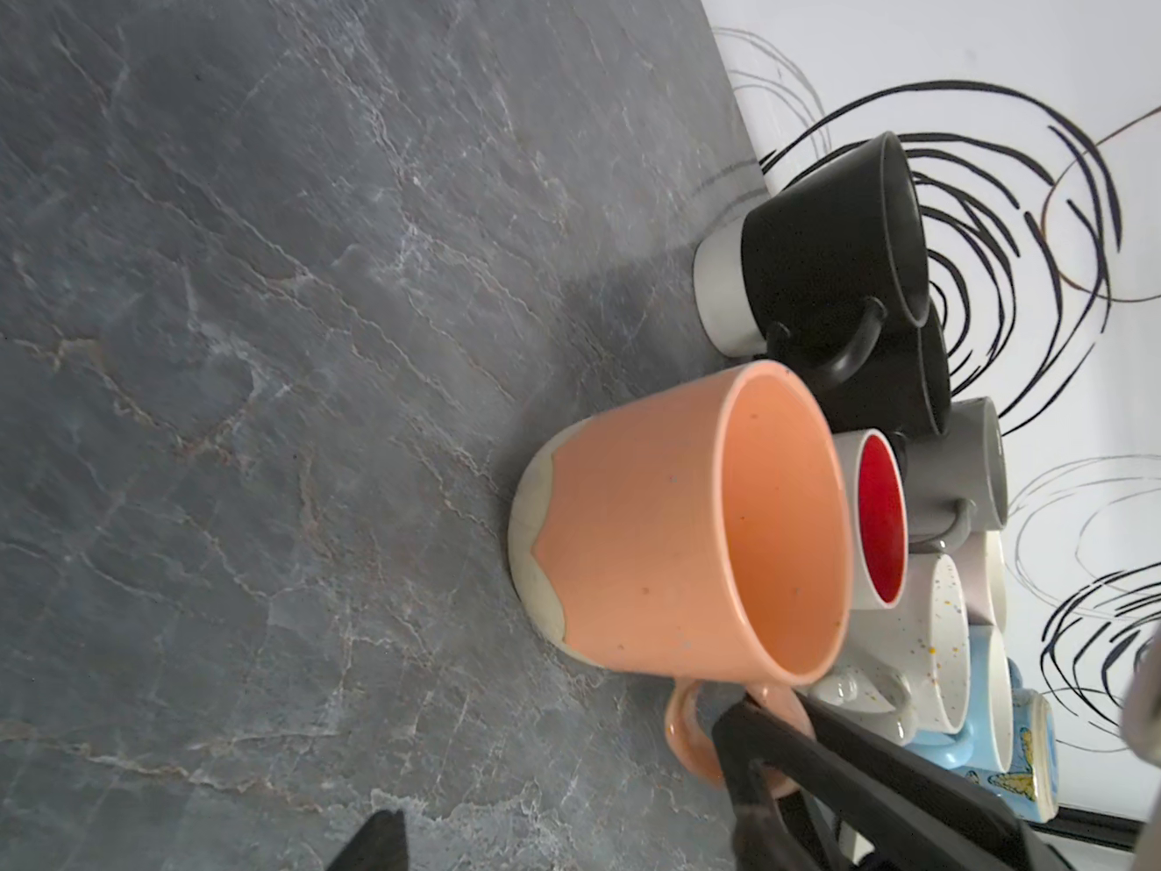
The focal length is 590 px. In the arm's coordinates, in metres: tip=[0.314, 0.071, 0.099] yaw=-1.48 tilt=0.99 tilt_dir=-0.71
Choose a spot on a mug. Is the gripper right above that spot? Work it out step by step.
Mug: at (680, 546)
Going straight down, the gripper lands at: (303, 744)
Error right in the picture ~ 0.060 m
Error up in the picture ~ 0.048 m
Picture right, in the arm's axes = (cos(yaw), sin(yaw)) = (cos(-1.48), sin(-1.48)) = (0.091, -0.996)
Picture up, in the arm's axes = (-sin(yaw), cos(yaw)) = (0.996, 0.091)
Move = error right * picture right + error up * picture up = 0.060 * (0.091, -0.996) + 0.048 * (0.996, 0.091) = (0.053, -0.055) m
New position = tip + move = (0.314, 0.071) + (0.053, -0.055) = (0.367, 0.016) m
Length of the move = sqrt(0.053**2 + (-0.055)**2) = 0.076 m
Lined up (within 0.02 m)? 0.076 >= 0.02, so no
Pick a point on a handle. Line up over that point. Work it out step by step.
Handle: at (833, 367)
Going straight down, the gripper lands at: (303, 744)
Error right in the picture ~ 0.205 m
Error up in the picture ~ 0.135 m
Picture right, in the arm's axes = (cos(yaw), sin(yaw)) = (cos(-1.48), sin(-1.48)) = (0.091, -0.996)
Picture up, in the arm's axes = (-sin(yaw), cos(yaw)) = (0.996, 0.091)
Move = error right * picture right + error up * picture up = 0.205 * (0.091, -0.996) + 0.135 * (0.996, 0.091) = (0.153, -0.192) m
New position = tip + move = (0.314, 0.071) + (0.153, -0.192) = (0.467, -0.121) m
Length of the move = sqrt(0.153**2 + (-0.192)**2) = 0.246 m
Already lined up (within 0.02 m)? 0.246 >= 0.02, so no
